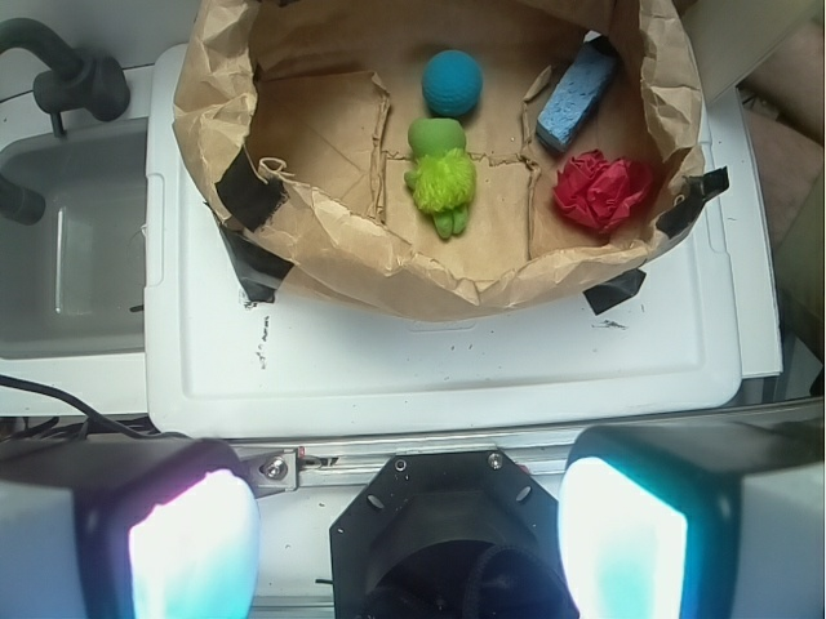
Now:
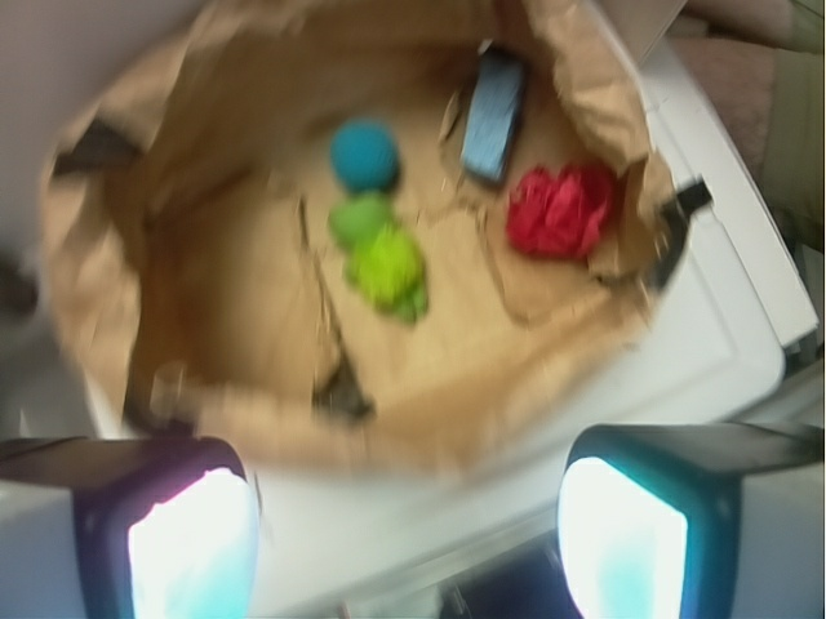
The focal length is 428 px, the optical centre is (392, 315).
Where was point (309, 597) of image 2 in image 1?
[275, 435]
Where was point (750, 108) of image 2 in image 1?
[788, 191]
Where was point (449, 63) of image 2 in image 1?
[555, 41]
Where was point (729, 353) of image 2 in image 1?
[696, 362]
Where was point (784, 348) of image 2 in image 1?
[744, 377]
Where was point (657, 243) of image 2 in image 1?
[675, 199]
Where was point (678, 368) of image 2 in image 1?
[649, 357]
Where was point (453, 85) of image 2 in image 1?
[551, 60]
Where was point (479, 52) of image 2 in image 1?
[584, 39]
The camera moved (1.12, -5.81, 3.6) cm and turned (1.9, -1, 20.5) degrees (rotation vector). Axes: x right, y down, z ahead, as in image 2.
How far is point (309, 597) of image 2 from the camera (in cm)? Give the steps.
Match in image 1: (275, 435)
Lens distortion: too large to triangulate
Estimated depth ≈ 24.7 cm
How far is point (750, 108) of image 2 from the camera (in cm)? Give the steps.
Match in image 1: (788, 191)
Lens distortion: too large to triangulate
Estimated depth ≈ 36.9 cm
